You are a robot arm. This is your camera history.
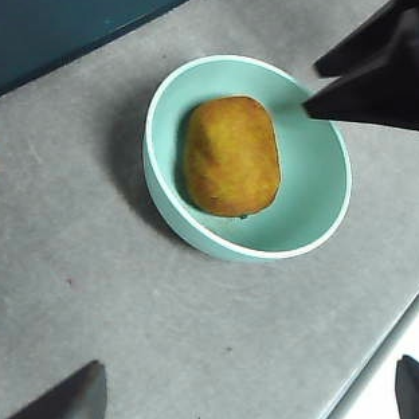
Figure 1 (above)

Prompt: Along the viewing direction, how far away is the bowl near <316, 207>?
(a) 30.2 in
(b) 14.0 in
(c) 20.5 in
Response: b

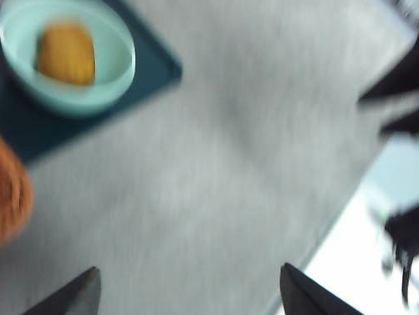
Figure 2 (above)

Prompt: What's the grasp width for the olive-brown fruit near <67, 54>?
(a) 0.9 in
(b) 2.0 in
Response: b

